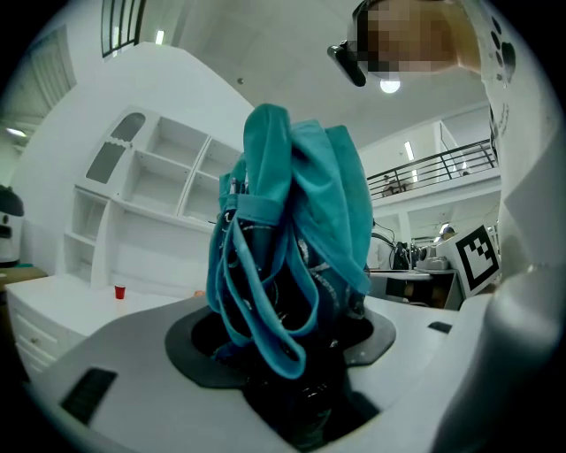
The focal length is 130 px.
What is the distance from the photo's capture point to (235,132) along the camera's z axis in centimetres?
120.8

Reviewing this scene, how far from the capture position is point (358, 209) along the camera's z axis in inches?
3.02

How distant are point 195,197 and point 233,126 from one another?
0.916 metres

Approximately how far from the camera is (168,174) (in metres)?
0.782

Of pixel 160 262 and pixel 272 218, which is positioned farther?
pixel 160 262

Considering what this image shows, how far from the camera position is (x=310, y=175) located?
0.074 meters

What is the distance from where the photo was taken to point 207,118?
1022 millimetres

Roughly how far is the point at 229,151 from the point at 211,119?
21.05 inches

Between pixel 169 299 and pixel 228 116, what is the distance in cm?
179.3

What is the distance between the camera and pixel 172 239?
832 millimetres

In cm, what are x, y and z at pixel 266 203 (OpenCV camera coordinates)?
(-0.8, -1.2, 6.9)

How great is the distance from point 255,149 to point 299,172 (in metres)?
0.030

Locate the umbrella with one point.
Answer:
(293, 230)

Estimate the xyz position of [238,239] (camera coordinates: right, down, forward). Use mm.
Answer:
(-23, 7, 67)

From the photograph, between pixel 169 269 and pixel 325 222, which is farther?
pixel 169 269

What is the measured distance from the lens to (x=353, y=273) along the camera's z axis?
6.6 cm

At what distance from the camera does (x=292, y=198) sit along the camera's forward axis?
0.262ft
